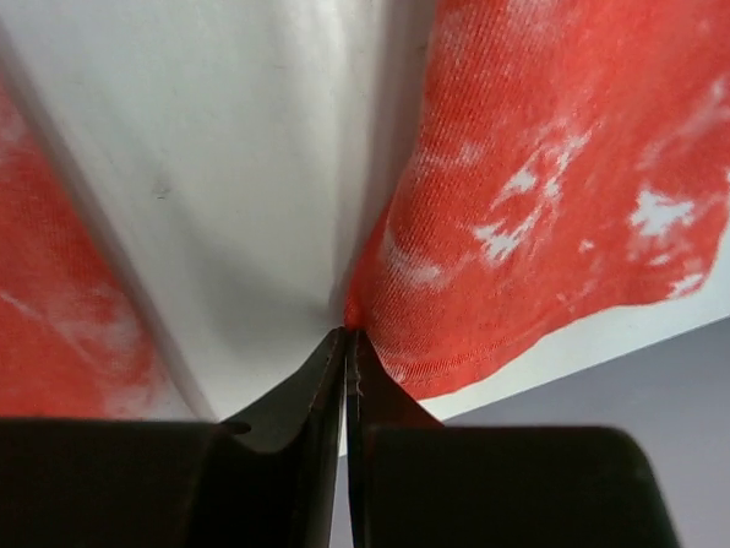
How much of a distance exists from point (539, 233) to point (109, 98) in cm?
11.2

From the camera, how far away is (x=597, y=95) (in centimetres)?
11.4

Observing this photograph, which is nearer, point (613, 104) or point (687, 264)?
point (613, 104)

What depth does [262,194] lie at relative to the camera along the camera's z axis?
114mm

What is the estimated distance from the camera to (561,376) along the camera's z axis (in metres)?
0.218

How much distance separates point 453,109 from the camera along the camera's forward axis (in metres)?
0.104

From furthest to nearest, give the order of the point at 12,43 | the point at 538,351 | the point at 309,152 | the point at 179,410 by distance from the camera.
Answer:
1. the point at 538,351
2. the point at 179,410
3. the point at 309,152
4. the point at 12,43

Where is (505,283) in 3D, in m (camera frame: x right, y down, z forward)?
(0.043, 0.003, 0.148)

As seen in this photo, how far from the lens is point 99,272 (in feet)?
0.372

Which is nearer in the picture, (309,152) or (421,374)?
(309,152)

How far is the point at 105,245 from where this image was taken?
0.366ft

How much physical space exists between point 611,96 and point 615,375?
17.4cm

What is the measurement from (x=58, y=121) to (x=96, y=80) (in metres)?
0.012

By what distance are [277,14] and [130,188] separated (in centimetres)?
4.8

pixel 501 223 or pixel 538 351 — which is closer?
pixel 501 223

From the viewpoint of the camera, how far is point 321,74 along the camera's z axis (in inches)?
3.93

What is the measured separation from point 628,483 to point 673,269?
0.164 m

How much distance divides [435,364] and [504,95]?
3.51 inches

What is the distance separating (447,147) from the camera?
11.0 cm

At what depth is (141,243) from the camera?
0.375ft

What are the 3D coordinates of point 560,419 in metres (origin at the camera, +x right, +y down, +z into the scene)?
(0.100, 0.075, 0.242)

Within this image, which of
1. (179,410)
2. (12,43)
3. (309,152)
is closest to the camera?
(12,43)

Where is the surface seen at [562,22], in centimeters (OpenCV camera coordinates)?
(4.0, -5.0, 9.7)
